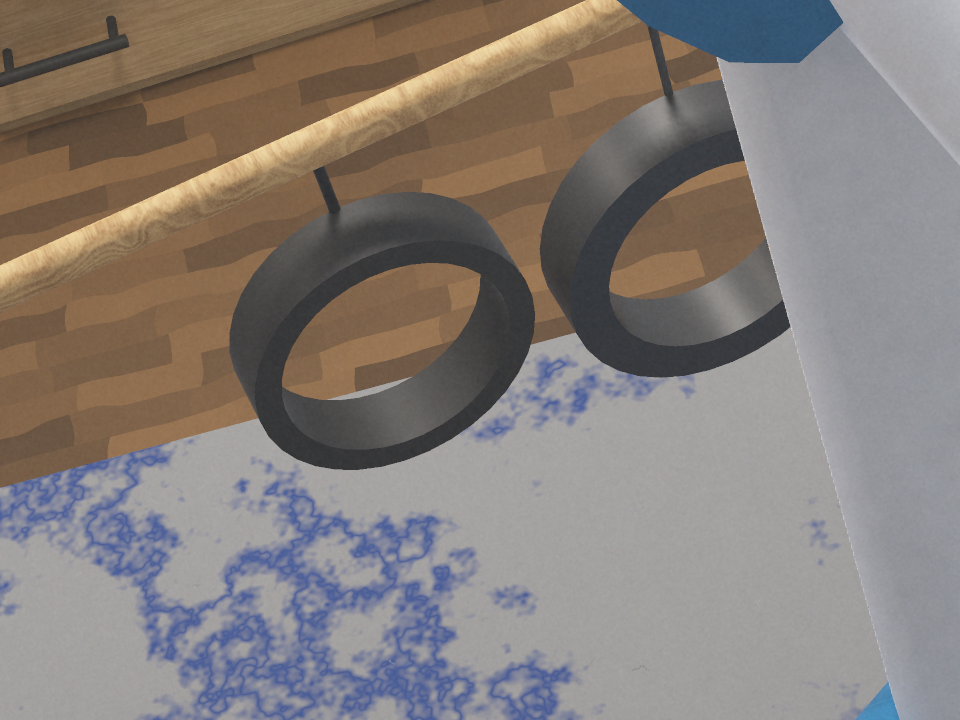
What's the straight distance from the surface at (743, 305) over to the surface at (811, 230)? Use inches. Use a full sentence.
The direct distance between the surface at (743, 305) and the surface at (811, 230) works out to 11.5 inches.

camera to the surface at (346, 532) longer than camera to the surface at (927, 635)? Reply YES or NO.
YES

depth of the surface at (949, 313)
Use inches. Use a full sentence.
From where the picture was taken, the surface at (949, 313) is about 25.9 inches away.

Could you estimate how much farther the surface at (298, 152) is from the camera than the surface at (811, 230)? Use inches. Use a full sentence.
The front-to-back separation from the surface at (811, 230) back to the surface at (298, 152) is 7.5 inches.

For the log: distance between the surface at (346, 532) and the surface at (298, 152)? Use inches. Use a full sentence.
From the surface at (346, 532) to the surface at (298, 152) it is 14.7 inches.

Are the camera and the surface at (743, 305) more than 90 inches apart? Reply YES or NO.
NO

